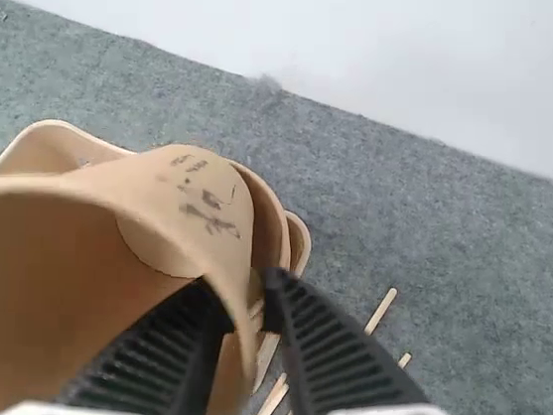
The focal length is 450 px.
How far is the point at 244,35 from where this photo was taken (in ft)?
1.315

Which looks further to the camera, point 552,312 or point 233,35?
point 233,35

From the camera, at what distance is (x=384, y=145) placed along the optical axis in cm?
41.3

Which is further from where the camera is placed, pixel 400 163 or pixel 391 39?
pixel 400 163

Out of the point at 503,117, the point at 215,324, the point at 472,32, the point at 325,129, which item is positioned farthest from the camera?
the point at 325,129

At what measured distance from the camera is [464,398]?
1.037 feet

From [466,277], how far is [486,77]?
0.515 feet

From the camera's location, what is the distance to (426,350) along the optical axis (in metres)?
0.330

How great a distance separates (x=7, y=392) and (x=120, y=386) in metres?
0.064

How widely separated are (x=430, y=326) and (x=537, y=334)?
0.267 ft

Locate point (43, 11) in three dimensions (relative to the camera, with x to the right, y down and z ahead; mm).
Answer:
(-244, -206, 469)

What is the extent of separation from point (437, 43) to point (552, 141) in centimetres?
13.4

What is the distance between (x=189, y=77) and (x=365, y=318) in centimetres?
27.8

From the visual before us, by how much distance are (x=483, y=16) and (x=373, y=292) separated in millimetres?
212

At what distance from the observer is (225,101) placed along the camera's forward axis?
427 mm

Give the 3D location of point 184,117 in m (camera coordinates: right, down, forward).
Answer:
(-0.086, -0.084, 0.416)

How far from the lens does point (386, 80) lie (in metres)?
0.384

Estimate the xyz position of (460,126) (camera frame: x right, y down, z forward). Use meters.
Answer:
(0.163, -0.072, 0.398)

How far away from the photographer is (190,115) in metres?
0.417

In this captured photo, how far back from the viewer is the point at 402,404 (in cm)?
8.1

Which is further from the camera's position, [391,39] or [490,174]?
[490,174]

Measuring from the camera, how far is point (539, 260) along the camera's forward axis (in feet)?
1.205

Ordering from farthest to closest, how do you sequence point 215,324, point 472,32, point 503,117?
1. point 503,117
2. point 472,32
3. point 215,324
